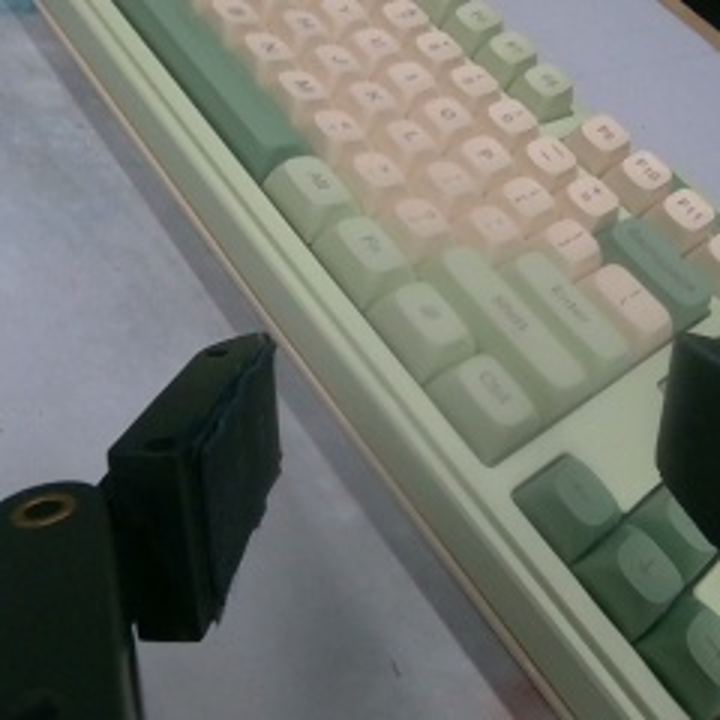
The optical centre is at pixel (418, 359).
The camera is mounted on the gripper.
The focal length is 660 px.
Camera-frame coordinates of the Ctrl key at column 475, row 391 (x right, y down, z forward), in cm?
(1.3, 0.7, 14.4)
